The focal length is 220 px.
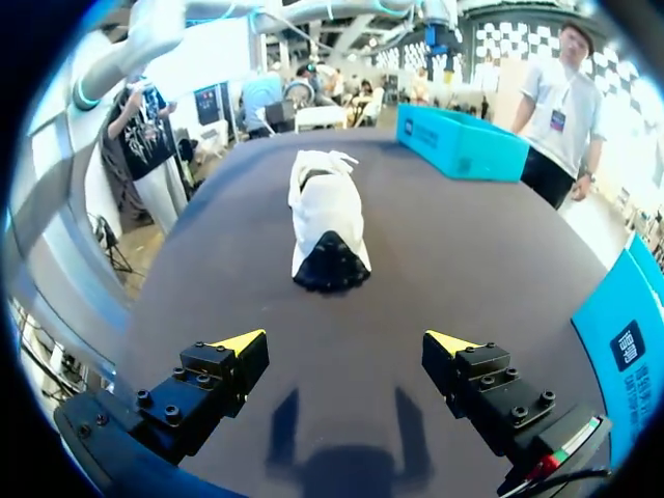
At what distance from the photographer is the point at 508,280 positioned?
0.24 m

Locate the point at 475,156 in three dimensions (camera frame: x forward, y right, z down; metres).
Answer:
(0.426, 0.315, -0.241)

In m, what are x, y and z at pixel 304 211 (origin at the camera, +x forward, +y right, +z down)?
(0.194, -0.038, -0.040)

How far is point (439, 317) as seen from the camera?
0.21 metres

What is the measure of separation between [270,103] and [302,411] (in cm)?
318.4

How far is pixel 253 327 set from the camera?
0.21 m

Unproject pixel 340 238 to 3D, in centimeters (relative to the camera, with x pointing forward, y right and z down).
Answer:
(19.7, -0.5, -1.5)

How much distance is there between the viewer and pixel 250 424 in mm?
133

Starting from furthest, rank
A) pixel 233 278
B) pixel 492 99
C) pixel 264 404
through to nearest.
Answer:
pixel 492 99 > pixel 233 278 > pixel 264 404

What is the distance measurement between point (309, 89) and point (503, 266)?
10.788 feet

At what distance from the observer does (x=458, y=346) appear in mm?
84

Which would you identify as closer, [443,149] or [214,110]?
[443,149]

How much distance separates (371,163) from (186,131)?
142.15 inches

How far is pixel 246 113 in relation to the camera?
233.5cm

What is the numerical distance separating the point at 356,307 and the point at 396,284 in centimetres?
5.7

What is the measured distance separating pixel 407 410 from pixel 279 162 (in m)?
0.61

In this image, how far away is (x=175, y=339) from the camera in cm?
18.4

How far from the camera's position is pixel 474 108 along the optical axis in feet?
14.27

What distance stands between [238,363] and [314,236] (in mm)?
136

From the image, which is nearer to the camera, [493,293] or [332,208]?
[332,208]

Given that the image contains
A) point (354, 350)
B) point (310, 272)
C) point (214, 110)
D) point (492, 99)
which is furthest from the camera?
point (492, 99)

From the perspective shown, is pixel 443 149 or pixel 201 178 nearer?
pixel 443 149

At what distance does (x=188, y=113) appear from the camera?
2715mm
